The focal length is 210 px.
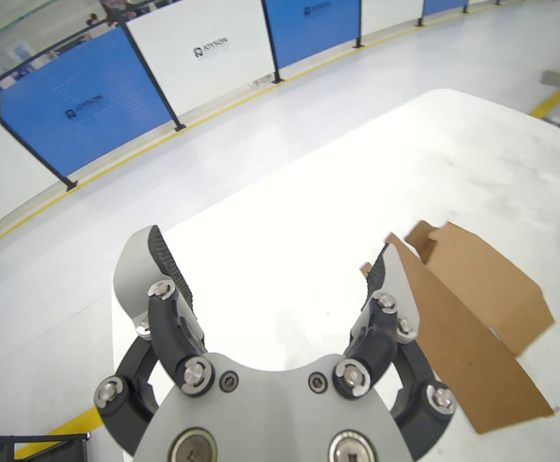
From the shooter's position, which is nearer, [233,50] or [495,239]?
[495,239]

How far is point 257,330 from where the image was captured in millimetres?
292

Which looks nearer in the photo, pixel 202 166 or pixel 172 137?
pixel 202 166

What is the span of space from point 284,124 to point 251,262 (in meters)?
1.846

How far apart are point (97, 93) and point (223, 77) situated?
1233mm

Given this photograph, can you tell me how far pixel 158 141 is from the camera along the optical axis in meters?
2.267

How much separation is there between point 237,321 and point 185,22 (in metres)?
2.674

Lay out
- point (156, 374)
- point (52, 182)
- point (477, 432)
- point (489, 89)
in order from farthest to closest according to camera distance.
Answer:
point (52, 182) > point (489, 89) > point (156, 374) > point (477, 432)

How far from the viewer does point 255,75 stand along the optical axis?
2343 mm

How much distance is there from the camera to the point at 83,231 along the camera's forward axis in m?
1.606

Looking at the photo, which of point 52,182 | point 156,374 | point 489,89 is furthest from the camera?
point 52,182

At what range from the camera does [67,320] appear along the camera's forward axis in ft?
3.935

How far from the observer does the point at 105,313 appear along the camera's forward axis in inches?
46.25

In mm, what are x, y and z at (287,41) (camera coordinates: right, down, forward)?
(188, -2213, 2278)

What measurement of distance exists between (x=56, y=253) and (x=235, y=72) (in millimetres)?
2420

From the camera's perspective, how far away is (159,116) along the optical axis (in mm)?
2155

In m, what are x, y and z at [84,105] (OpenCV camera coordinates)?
(-1.739, -1.211, 1.805)

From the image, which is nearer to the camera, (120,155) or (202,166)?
(202,166)

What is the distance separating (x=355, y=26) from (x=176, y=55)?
230.1 cm

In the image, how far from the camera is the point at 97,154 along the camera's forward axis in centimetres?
209.6

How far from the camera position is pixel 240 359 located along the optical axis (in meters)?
0.274

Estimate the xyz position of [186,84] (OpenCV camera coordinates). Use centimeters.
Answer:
(-88.1, -156.1, 209.8)

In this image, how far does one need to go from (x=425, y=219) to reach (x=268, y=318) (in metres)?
0.299
